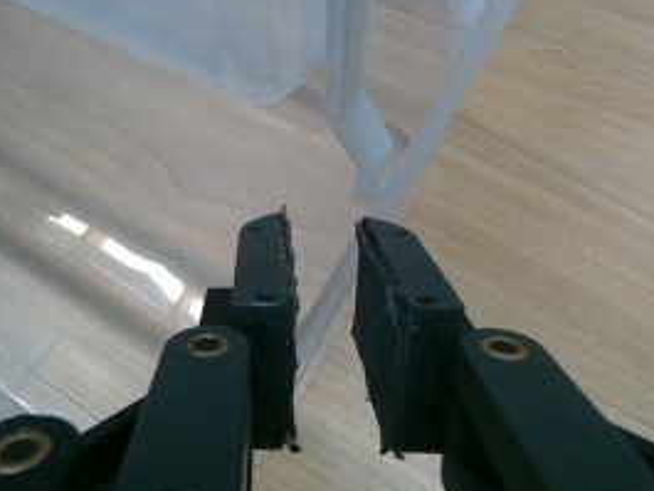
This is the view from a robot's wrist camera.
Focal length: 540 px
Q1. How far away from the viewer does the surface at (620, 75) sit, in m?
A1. 0.277 meters

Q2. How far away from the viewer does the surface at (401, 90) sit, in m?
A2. 0.267 meters

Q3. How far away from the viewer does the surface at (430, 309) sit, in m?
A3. 0.078 meters

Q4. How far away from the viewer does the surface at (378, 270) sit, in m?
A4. 0.092 meters

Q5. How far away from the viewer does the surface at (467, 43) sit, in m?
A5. 0.280 meters

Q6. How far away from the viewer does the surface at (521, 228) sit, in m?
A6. 0.234 meters

